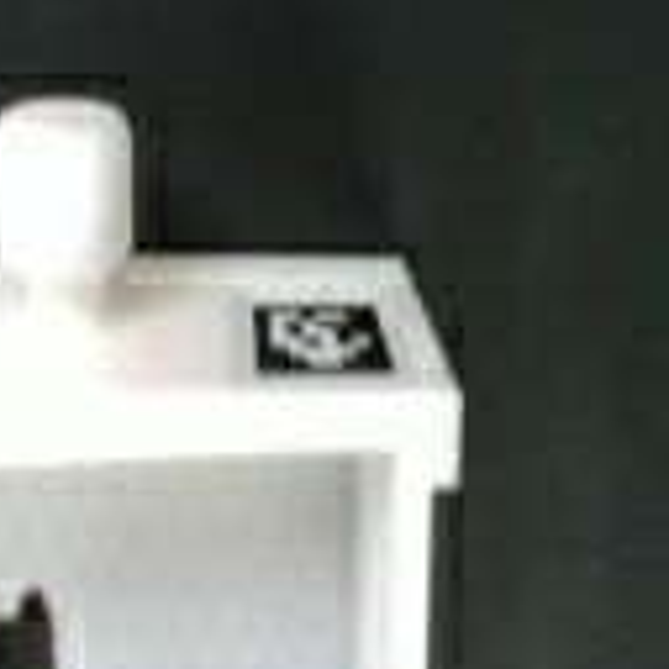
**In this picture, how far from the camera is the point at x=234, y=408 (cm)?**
Approximately 11.3 cm.

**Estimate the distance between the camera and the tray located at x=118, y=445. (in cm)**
Approximately 11.2 cm.

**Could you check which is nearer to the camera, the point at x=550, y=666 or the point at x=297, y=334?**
The point at x=297, y=334.

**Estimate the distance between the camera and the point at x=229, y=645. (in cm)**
Approximately 16.4 cm.

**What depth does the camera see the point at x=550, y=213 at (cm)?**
Approximately 15.8 cm.

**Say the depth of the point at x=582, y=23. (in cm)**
Approximately 15.3 cm.

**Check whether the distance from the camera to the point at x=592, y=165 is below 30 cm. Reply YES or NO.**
YES.

